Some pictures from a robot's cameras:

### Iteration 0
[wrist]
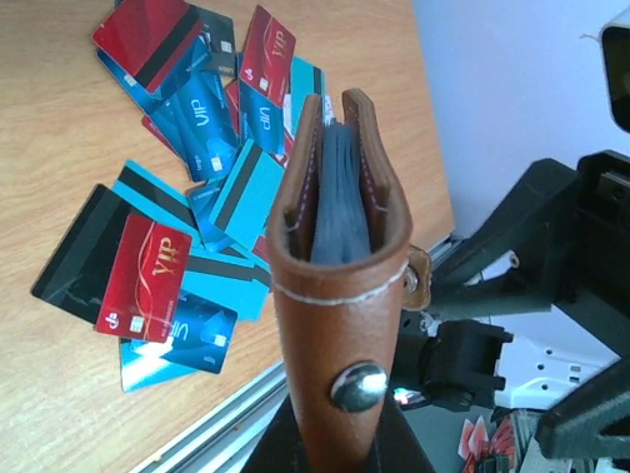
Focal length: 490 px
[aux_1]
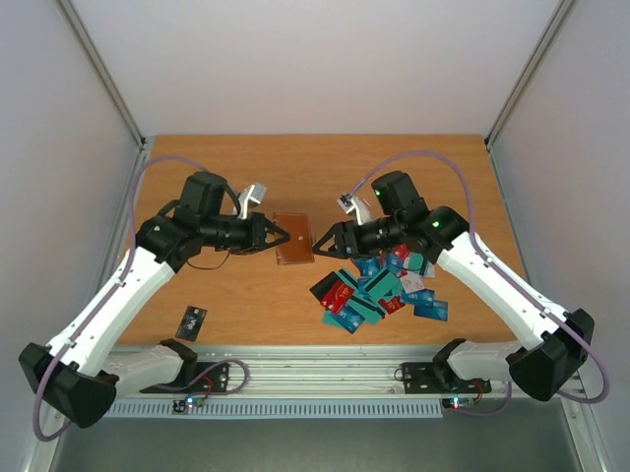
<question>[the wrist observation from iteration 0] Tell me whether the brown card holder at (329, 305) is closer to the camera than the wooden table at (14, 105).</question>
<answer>yes</answer>
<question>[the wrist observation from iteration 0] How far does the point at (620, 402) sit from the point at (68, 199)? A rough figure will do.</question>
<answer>0.32 m</answer>

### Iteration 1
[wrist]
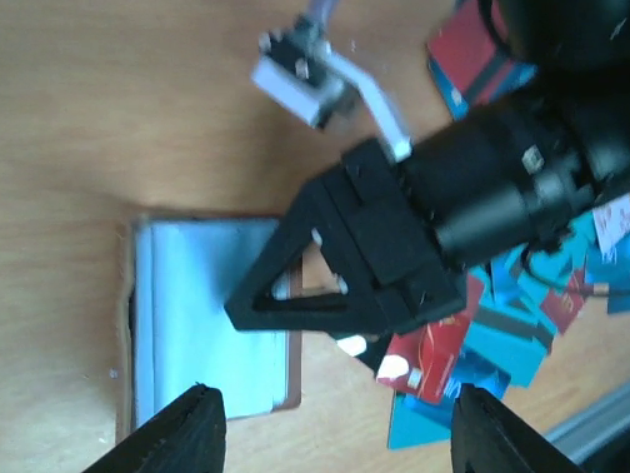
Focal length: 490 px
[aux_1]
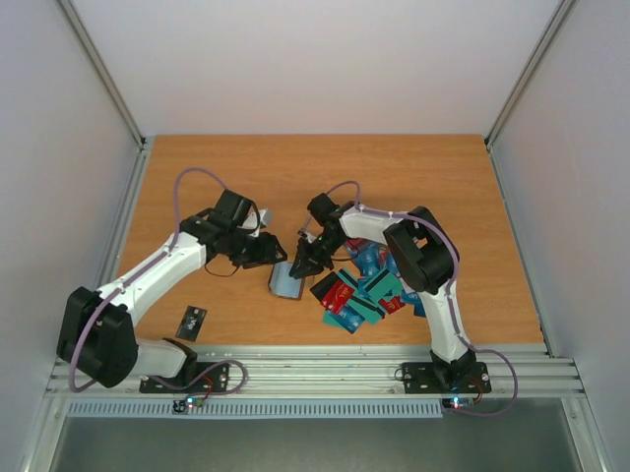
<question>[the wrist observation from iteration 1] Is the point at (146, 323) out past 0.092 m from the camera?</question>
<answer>yes</answer>
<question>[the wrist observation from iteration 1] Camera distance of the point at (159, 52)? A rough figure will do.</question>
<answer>0.22 m</answer>
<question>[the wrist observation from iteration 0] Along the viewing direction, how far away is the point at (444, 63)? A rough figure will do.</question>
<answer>0.71 m</answer>
